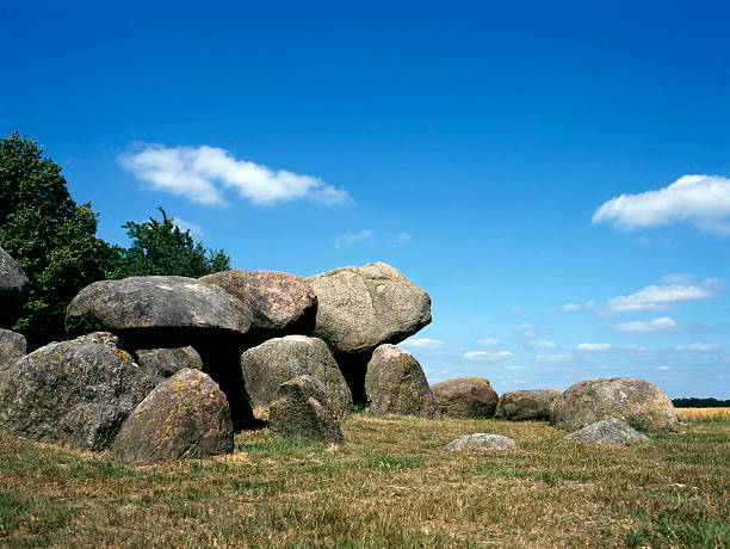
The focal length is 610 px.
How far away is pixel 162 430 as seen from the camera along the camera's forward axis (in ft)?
36.2

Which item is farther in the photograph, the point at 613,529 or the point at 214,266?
the point at 214,266

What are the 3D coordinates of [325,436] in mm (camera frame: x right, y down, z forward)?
(-883, 3572, 13492)

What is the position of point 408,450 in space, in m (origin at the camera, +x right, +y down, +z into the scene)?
(0.97, 3.90, 13.55)

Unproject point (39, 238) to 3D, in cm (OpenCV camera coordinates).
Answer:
(-1629, -182, 3059)

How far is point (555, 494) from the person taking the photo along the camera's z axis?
335 inches

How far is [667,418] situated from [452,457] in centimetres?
1094

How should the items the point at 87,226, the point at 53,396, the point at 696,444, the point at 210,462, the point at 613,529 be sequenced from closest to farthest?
the point at 613,529
the point at 210,462
the point at 53,396
the point at 696,444
the point at 87,226

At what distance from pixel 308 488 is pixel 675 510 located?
486 cm

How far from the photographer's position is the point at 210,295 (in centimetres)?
1736

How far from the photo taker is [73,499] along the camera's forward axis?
818 centimetres

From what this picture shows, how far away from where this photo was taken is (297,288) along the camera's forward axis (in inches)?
973

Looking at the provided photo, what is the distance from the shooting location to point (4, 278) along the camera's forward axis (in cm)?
1958

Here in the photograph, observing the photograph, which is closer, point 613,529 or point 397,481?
point 613,529

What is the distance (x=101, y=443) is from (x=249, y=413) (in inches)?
241

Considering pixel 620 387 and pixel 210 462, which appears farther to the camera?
pixel 620 387

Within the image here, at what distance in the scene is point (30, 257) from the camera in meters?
30.4

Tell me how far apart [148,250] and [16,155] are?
15748 millimetres

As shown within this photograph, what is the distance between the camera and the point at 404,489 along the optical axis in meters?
8.80

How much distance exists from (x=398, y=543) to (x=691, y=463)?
870 centimetres

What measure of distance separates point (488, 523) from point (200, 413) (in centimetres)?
627

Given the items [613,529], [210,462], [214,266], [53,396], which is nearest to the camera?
[613,529]

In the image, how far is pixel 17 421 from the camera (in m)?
13.1
